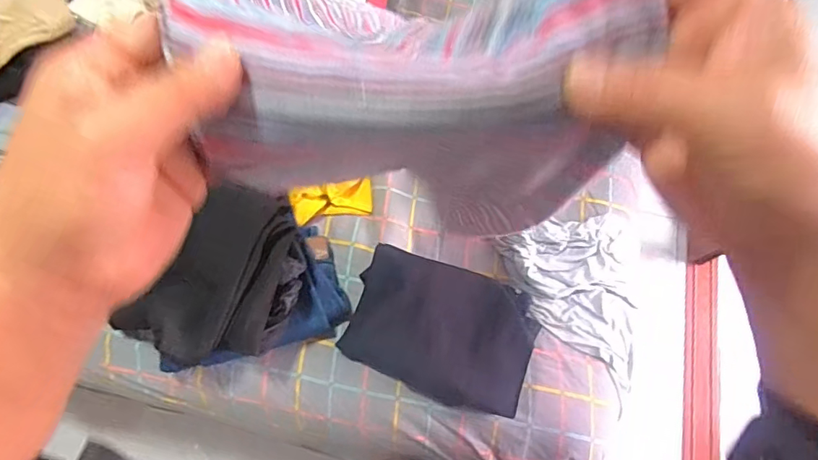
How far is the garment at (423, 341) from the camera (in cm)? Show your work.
Edge pixels: (357, 303), (528, 364)
True size ~ 26.6 cm
Size in the image = sqrt((528 - 357)**2 + (364 - 303)**2) = 182 px
Focal length ~ 510 px
Depth = focal length * true size / size in the image = 510 * 26.6 / 182 = 74.5 cm
